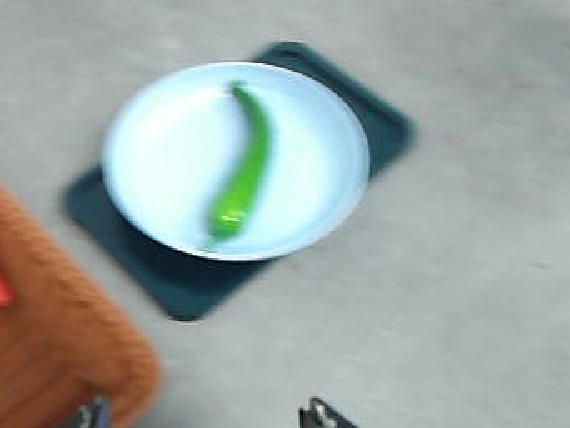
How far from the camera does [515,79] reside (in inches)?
27.78

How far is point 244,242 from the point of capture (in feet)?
1.900

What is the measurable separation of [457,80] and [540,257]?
188 millimetres

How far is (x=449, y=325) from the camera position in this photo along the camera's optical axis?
554 mm

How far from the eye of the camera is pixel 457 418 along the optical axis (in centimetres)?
51.3

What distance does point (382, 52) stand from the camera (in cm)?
71.6

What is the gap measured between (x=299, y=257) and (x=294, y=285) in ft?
0.083

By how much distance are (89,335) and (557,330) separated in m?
0.330

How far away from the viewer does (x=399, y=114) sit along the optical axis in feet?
2.178

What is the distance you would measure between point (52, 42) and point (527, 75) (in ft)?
1.408

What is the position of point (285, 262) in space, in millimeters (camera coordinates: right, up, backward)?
(1, -37, -577)

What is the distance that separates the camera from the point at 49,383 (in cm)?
49.3

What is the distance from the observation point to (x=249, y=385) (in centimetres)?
51.5

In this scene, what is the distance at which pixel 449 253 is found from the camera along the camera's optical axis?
591 millimetres

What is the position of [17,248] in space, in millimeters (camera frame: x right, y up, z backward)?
(-185, -24, -509)

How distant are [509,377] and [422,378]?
5.9cm

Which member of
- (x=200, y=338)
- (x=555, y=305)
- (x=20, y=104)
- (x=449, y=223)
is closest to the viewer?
(x=200, y=338)

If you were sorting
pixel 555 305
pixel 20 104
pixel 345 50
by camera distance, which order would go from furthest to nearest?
pixel 345 50, pixel 20 104, pixel 555 305

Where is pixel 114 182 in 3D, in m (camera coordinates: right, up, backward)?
(-0.133, 0.025, -0.584)

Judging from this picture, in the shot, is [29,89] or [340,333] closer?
[340,333]

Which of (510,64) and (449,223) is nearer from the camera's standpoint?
(449,223)

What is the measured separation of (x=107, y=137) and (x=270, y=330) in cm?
22.5

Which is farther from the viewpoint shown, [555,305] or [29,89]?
[29,89]
